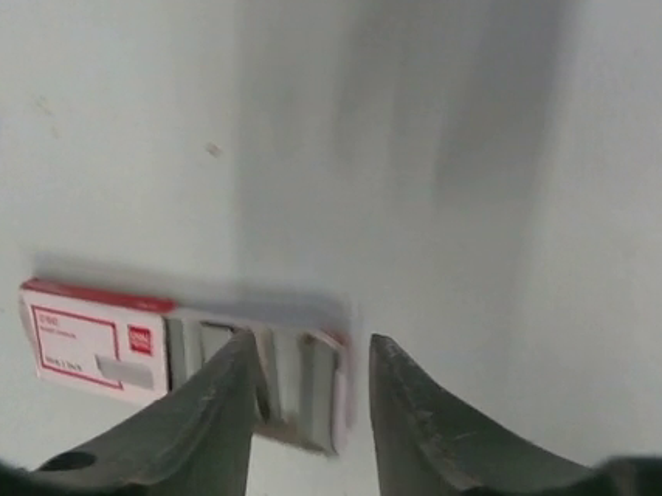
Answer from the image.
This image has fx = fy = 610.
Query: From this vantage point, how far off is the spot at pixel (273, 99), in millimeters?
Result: 176 millimeters.
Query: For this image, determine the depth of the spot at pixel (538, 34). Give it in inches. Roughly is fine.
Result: 6 inches.
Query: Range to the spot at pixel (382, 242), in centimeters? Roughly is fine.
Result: 17 centimeters.
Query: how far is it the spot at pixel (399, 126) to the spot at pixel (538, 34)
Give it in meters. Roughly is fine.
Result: 0.04 meters.
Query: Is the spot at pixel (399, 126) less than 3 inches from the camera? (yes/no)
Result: No.
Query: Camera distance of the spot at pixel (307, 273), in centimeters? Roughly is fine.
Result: 19 centimeters.
